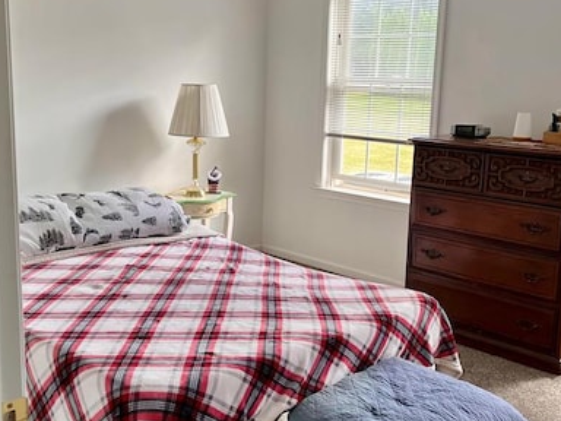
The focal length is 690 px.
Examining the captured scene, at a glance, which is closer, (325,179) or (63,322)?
(63,322)

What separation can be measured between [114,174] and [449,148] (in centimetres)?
214

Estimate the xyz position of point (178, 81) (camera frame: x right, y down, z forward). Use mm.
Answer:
(-699, -889, 4734)

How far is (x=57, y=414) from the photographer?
2.24 metres

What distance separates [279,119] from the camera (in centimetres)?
525

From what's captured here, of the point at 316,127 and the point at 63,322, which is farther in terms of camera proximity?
the point at 316,127

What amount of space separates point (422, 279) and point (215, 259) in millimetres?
1295

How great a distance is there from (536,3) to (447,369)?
82.2 inches

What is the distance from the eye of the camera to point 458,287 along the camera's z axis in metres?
3.83

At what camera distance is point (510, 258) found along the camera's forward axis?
3.59 meters

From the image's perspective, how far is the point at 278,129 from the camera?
5279 mm

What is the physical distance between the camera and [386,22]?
4.55 m

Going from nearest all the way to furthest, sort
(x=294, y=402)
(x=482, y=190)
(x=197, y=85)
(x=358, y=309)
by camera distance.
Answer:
(x=294, y=402)
(x=358, y=309)
(x=482, y=190)
(x=197, y=85)

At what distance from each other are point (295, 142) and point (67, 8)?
1.89 metres

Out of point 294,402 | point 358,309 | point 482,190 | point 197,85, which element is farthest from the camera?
point 197,85

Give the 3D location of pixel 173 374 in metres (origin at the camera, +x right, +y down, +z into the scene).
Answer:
(-0.33, 0.51, 2.14)

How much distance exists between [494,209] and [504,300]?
48 cm

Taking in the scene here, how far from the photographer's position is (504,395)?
10.7 ft

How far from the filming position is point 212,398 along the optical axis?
2.12 meters

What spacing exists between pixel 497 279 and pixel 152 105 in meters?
2.46

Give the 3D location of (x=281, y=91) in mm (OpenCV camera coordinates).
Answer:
(5, -899, 5206)

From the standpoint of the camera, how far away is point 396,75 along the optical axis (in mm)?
4542

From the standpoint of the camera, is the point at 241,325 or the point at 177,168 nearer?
the point at 241,325
